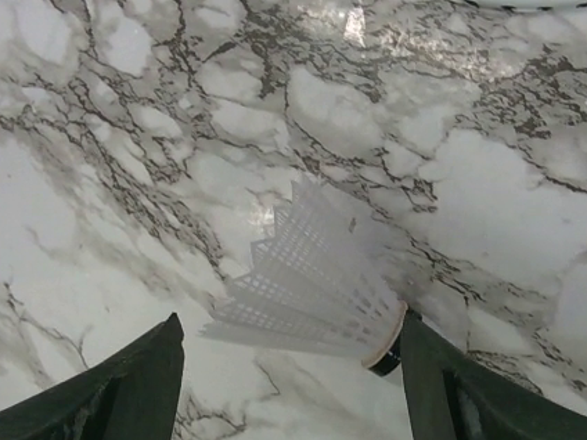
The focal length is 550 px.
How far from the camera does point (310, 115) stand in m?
0.199

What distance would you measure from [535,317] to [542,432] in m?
0.118

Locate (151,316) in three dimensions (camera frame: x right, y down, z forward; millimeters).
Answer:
(-65, 44, 249)

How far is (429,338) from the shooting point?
124mm

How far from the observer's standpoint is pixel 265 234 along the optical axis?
21.6 cm

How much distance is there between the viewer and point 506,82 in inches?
6.69

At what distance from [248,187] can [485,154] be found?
89 mm

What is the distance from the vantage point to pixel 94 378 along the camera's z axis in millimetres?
103

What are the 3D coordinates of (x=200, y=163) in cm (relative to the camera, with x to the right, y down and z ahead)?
(-3.7, -2.2, 22.2)

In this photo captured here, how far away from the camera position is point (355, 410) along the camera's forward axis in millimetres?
215

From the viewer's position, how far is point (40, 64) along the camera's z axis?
245mm

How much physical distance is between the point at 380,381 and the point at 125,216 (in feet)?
0.429

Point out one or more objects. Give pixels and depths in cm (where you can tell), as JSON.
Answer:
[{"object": "shuttlecock", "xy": [309, 291]}, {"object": "counter", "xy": [32, 136], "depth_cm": 25.6}]

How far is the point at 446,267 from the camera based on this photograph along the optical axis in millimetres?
188

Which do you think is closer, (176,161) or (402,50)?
(402,50)

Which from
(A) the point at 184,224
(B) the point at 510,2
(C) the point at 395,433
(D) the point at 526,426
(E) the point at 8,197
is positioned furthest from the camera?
(E) the point at 8,197

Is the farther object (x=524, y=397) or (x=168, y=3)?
(x=168, y=3)

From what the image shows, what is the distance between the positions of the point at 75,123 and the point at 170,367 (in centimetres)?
14.9
